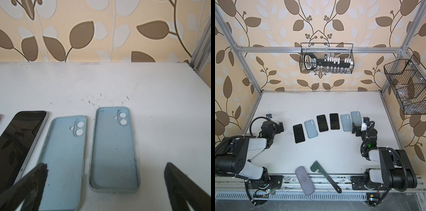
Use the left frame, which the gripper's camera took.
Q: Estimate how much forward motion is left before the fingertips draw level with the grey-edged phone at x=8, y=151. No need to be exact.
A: Around 8 centimeters forward.
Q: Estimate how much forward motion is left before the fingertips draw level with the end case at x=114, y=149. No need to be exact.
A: Around 9 centimeters forward.
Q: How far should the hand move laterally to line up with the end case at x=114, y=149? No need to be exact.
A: I'd say 2 centimeters to the right.
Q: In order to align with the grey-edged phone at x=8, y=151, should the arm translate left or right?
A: Left for the grey-edged phone at x=8, y=151.
